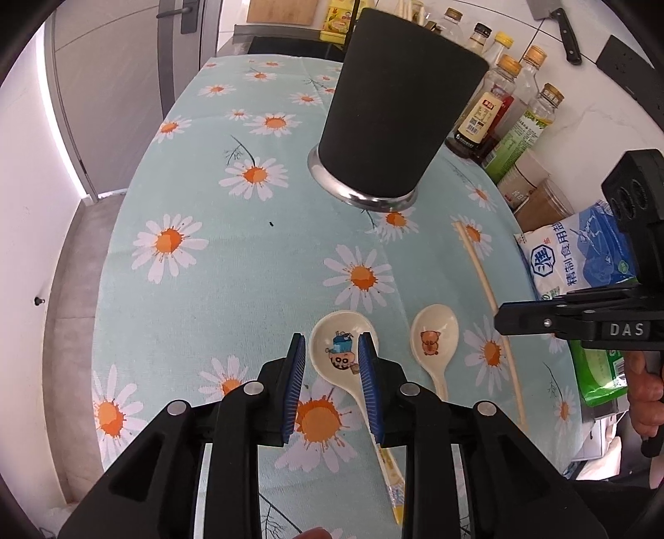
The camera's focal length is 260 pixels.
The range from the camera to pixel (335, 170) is 0.21 m.
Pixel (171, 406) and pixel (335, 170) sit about 0.21 m from each other.
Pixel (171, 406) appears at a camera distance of 0.06 m.
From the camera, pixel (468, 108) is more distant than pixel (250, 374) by 0.16 m.
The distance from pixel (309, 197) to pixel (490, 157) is 0.32 m.
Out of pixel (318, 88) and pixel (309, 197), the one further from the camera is pixel (318, 88).
